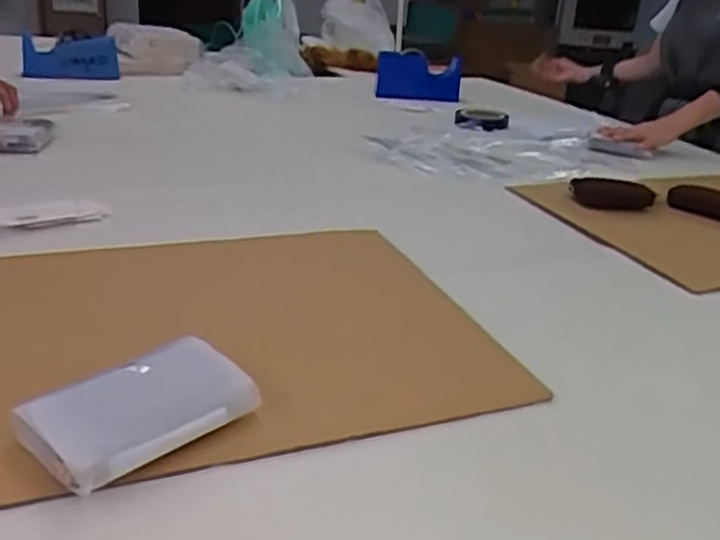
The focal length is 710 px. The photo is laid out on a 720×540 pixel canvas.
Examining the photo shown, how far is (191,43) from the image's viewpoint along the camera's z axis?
1652mm

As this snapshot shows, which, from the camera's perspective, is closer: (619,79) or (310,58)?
(619,79)

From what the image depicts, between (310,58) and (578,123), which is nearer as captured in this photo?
(578,123)

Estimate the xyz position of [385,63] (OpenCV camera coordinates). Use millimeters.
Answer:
(60, -480, 1662)

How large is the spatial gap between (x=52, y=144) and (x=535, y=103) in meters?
0.94

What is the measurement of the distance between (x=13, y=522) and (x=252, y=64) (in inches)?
52.92

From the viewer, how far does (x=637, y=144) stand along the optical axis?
1284 millimetres

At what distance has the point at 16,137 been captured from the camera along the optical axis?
3.336 feet

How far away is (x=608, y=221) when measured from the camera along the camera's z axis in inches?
37.73

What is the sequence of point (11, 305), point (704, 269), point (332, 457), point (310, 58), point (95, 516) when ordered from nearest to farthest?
point (95, 516)
point (332, 457)
point (11, 305)
point (704, 269)
point (310, 58)

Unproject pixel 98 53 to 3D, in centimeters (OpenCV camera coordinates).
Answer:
(-55.4, -45.7, 152.0)

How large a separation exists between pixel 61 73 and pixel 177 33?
0.30 m

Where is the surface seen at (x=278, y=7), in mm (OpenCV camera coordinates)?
(-211, -677, 1847)

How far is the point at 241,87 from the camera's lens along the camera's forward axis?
61.51 inches

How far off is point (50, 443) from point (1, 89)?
865mm

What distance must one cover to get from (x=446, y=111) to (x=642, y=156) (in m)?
0.40

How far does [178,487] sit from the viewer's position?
0.47 m

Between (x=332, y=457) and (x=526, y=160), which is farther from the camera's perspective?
(x=526, y=160)

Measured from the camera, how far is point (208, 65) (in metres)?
1.57

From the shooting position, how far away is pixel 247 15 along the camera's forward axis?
88.17 inches

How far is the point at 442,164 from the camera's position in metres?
1.13

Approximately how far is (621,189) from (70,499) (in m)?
0.86

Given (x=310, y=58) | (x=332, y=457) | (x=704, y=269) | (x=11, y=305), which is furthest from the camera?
(x=310, y=58)
